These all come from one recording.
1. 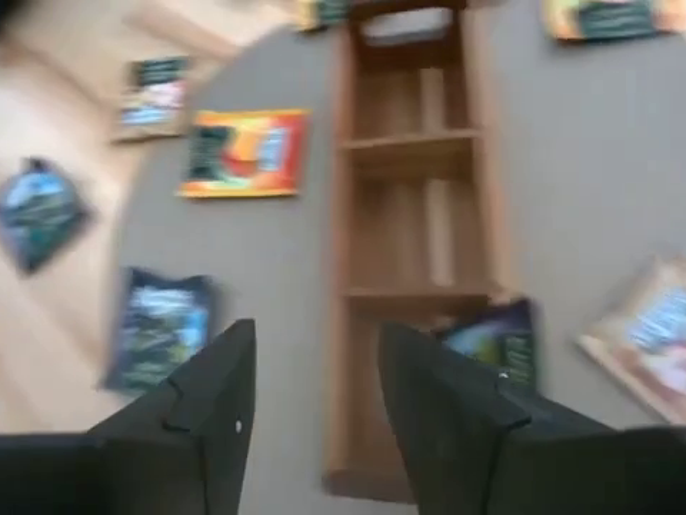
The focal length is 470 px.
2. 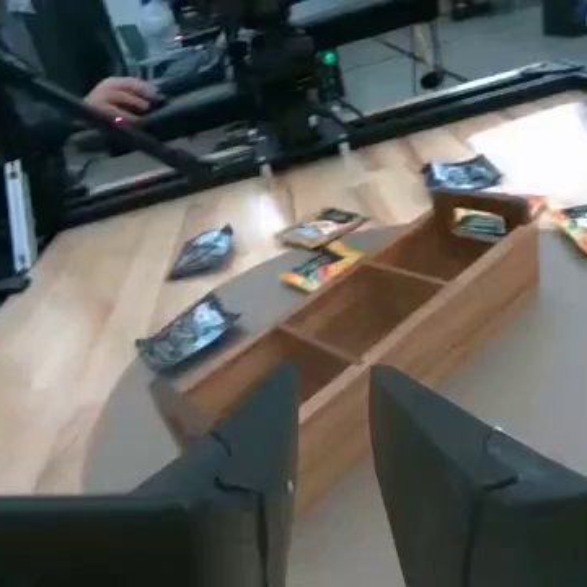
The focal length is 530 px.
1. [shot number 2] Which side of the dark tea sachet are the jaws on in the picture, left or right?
Right.
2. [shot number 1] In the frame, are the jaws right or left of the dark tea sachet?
Right.
